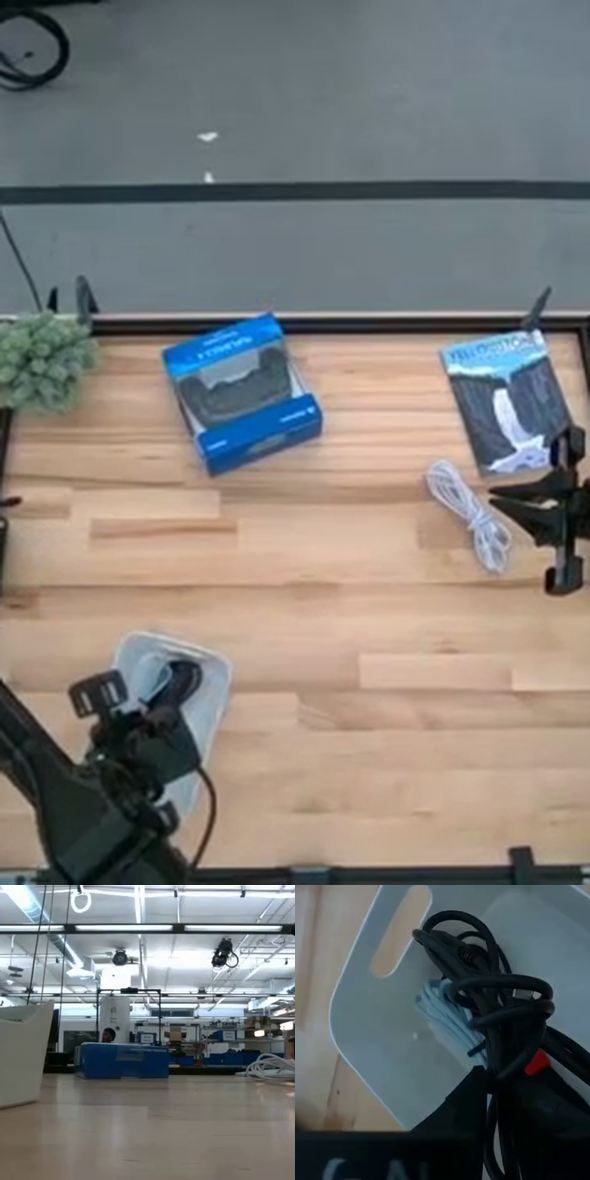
deeper of the spot at (589, 1107) and the spot at (339, 934) ... the spot at (339, 934)
the spot at (490, 921) z distance from camera ... 183 millimetres
depth to the spot at (533, 901) ... 165 millimetres
camera-to-spot at (348, 1078) distance ... 283 millimetres
distance from camera to the spot at (578, 971) ... 155 millimetres
the spot at (514, 927) distance to camera ... 173 millimetres
distance the spot at (339, 934) to the spot at (514, 927) ... 172 millimetres
